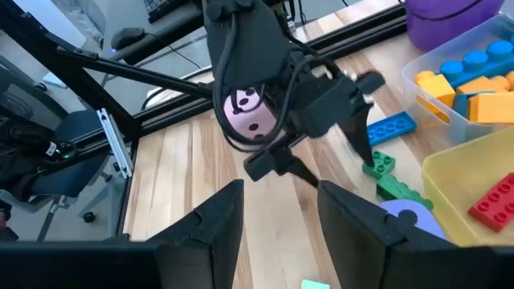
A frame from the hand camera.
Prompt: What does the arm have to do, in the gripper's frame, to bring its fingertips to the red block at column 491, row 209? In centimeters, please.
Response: Right by 24.3 cm; down by 10.8 cm; forward by 14.4 cm.

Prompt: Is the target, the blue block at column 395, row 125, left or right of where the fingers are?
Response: Right.

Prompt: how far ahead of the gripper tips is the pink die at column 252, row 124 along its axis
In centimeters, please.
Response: About 32.5 cm.

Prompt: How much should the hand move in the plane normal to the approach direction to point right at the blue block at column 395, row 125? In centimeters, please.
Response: Right by 19.6 cm; down by 5.4 cm.

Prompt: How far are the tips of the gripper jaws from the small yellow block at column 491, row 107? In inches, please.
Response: About 11.4 in.

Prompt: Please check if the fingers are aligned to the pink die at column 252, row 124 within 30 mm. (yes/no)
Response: No.

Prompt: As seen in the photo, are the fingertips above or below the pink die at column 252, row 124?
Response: Below.

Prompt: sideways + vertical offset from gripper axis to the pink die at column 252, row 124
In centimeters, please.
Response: Left by 2.1 cm; down by 6.3 cm.

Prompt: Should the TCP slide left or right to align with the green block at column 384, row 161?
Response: Right.

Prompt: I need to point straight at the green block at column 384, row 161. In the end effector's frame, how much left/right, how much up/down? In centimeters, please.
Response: Right by 16.3 cm; down by 9.1 cm.

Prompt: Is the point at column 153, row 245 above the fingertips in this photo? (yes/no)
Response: No.

